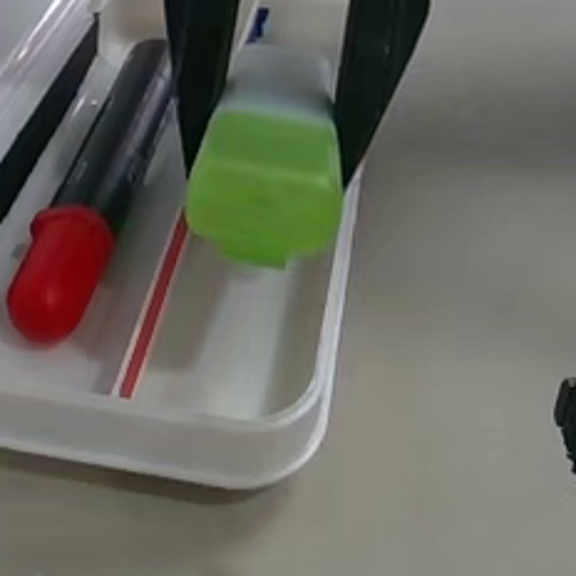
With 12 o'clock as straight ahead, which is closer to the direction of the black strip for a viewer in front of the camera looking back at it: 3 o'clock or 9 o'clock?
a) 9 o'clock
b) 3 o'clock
b) 3 o'clock
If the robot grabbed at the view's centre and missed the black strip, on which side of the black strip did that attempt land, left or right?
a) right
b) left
a) right
